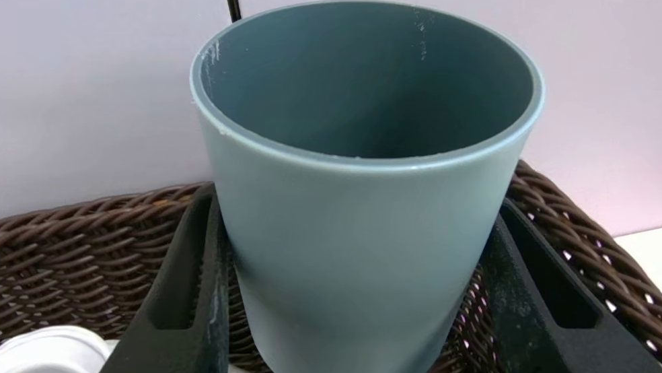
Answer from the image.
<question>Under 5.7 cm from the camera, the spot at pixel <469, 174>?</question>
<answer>Nope</answer>
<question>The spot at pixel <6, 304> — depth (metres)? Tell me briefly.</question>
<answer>The spot at pixel <6, 304> sits 0.186 m from the camera.</answer>
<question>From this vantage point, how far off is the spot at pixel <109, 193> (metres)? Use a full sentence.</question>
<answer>Looking through the camera, the spot at pixel <109, 193> is about 0.189 m away.</answer>
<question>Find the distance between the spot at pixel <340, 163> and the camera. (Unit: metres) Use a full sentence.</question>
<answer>The estimated depth of the spot at pixel <340, 163> from the camera is 0.068 m.</answer>
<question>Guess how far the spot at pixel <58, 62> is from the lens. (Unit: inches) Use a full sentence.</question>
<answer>The spot at pixel <58, 62> has a depth from the camera of 6.0 in.</answer>
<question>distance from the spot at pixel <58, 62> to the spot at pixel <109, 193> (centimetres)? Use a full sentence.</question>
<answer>As the crow flies, the spot at pixel <58, 62> to the spot at pixel <109, 193> is 6.0 cm.</answer>
